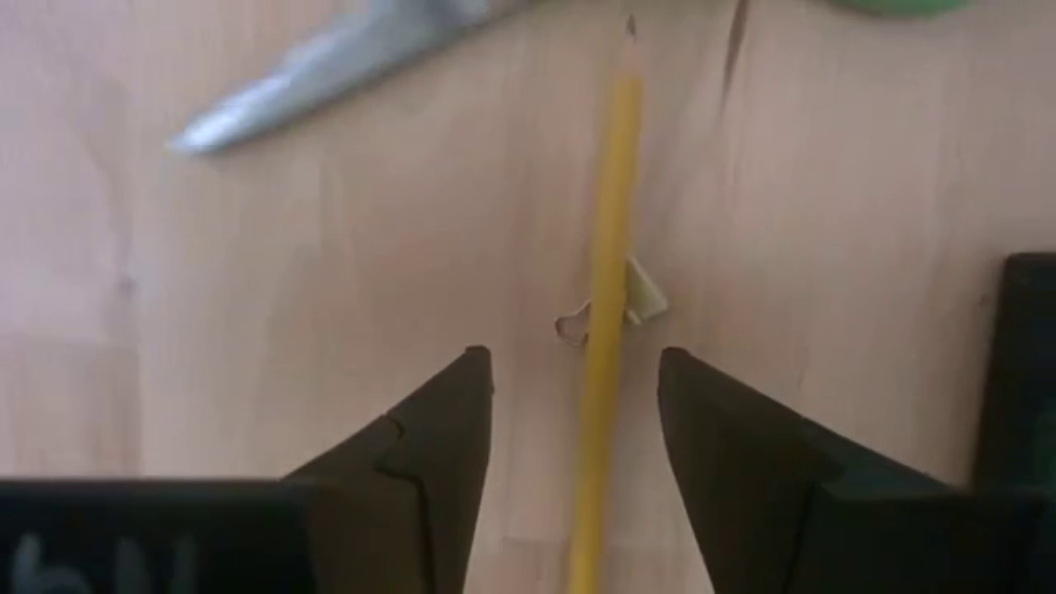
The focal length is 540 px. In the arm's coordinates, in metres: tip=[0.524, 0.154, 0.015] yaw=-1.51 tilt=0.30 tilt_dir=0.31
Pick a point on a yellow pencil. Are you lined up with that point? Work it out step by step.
Yellow pencil: at (611, 248)
Spot straight below the gripper: (578, 371)
Offset right in the picture ≈ 0.007 m
Offset up in the picture ≈ 0.029 m
Picture right, in the arm's axes = (cos(yaw), sin(yaw)) = (cos(-1.51), sin(-1.51)) = (0.061, -0.998)
Picture up, in the arm's axes = (-sin(yaw), cos(yaw)) = (0.998, 0.061)
Move = offset right × picture right + offset up × picture up = 0.007 × (0.061, -0.998) + 0.029 × (0.998, 0.061) = (0.029, -0.005) m
Goal = tip + move = (0.524, 0.154) + (0.029, -0.005) = (0.553, 0.149) m
Length of the move = √(0.029² + (-0.005)²) = 0.029 m
Lined up (within 0.02 m)? 0.029 ≥ 0.02, so no
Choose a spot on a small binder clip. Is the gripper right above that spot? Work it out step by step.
Small binder clip: at (636, 297)
Spot straight below the gripper: (578, 371)
Offset right in the picture ≈ 0.013 m
Offset up in the picture ≈ 0.017 m
Picture right, in the arm's axes = (cos(yaw), sin(yaw)) = (cos(-1.51), sin(-1.51)) = (0.061, -0.998)
Picture up, in the arm's axes = (-sin(yaw), cos(yaw)) = (0.998, 0.061)
Move = offset right × picture right + offset up × picture up = 0.013 × (0.061, -0.998) + 0.017 × (0.998, 0.061) = (0.018, -0.012) m
Goal = tip + move = (0.524, 0.154) + (0.018, -0.012) = (0.542, 0.142) m
Length of the move = √(0.018² + (-0.012)²) = 0.022 m
Lined up (within 0.02 m)? 0.022 ≥ 0.02, so no
